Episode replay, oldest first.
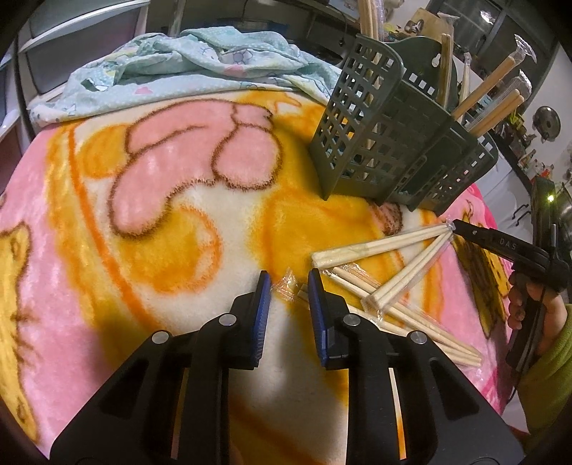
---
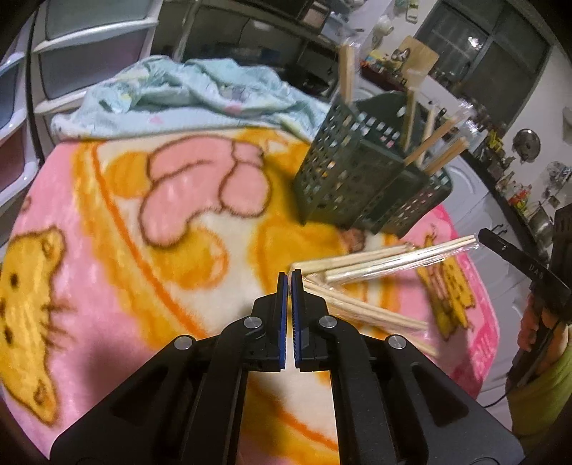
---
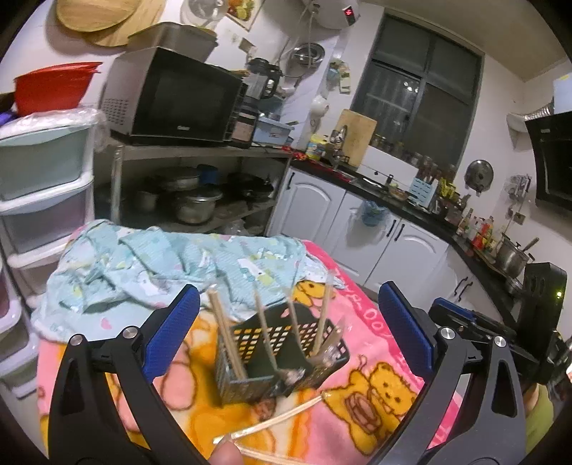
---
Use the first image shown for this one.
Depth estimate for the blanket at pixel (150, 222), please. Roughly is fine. 11 cm
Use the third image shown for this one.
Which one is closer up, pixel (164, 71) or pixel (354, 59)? pixel (164, 71)
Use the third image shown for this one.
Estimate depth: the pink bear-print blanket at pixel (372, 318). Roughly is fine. 53 cm
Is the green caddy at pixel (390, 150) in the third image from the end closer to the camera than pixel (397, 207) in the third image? yes
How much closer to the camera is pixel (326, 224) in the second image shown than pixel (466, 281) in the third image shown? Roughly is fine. 60 cm
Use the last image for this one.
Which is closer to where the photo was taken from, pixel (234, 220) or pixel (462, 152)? pixel (234, 220)
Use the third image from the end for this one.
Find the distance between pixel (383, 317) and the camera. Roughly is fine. 13 cm
